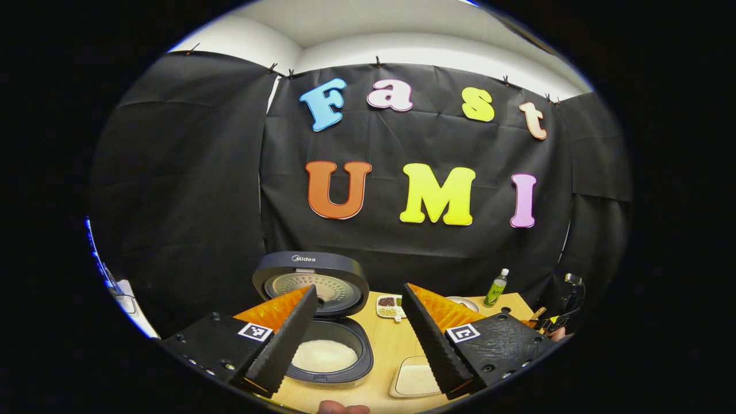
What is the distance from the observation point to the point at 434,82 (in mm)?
671

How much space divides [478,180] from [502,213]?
0.675 feet

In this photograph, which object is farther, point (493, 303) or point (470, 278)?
point (470, 278)

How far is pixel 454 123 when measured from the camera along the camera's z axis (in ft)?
2.28

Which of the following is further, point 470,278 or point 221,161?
point 470,278

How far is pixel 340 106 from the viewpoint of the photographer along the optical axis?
774 mm

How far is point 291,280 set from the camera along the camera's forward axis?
0.30 m

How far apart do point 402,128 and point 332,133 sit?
1.097 ft

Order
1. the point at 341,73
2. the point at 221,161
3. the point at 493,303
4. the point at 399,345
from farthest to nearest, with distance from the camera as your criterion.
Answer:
1. the point at 341,73
2. the point at 221,161
3. the point at 493,303
4. the point at 399,345

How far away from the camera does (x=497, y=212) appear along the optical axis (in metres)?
0.68

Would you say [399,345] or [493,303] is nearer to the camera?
[399,345]

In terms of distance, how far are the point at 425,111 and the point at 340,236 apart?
0.78m

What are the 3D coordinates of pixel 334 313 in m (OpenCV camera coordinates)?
(-0.079, 0.285, 0.373)

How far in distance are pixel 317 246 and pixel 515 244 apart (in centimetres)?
97.6

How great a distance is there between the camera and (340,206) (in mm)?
840

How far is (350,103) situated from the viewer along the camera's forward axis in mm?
769

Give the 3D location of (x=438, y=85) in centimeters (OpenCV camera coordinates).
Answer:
(35.4, -69.8, 67.1)

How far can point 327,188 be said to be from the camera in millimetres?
839

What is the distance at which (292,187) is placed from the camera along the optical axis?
0.85 metres

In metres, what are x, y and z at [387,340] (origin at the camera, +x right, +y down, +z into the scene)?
(0.063, 0.462, 0.427)

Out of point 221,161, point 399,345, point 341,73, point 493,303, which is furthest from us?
point 341,73

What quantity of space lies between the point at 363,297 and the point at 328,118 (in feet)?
2.85

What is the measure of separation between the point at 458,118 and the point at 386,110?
345 millimetres
